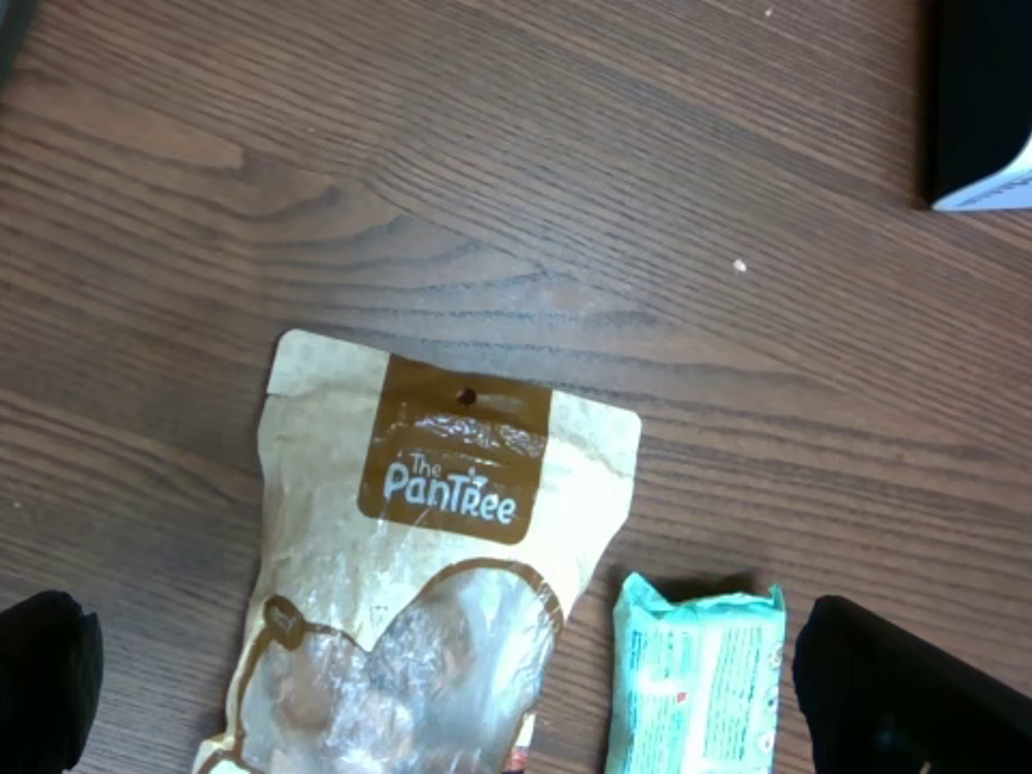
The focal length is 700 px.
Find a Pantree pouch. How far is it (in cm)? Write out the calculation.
Location: (450, 476)
Edge pixels: (263, 555), (565, 612)
Span in the image = sqrt((565 - 263)**2 + (612 - 555)**2) = 307 px
True span ~ 12.6 cm
Distance from the camera = focal length * true span / span in the image = 700 * 12.6 / 307 = 28.7 cm
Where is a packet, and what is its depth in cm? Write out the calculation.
Location: (697, 648)
Edge pixels: (615, 673), (776, 684)
Span in the image = sqrt((776 - 615)**2 + (684 - 673)**2) = 161 px
True span ~ 6.8 cm
Distance from the camera = focal length * true span / span in the image = 700 * 6.8 / 161 = 29.6 cm
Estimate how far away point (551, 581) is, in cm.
28.8
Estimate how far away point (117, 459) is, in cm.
28.2
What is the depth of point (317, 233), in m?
0.286
